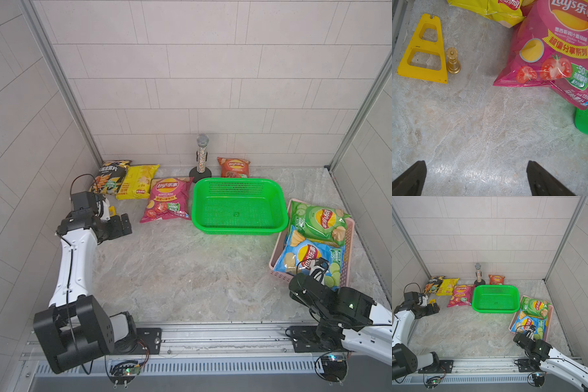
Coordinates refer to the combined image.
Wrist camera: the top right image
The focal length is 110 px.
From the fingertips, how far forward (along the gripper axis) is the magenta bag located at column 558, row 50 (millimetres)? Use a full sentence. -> The approach-axis offset between the TCP and the magenta bag located at column 558, row 50 is 143 mm.
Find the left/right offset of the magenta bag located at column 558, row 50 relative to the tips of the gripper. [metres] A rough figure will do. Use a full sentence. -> Measured left/right from the fingertips, the magenta bag located at column 558, row 50 sits 0.14 m right.
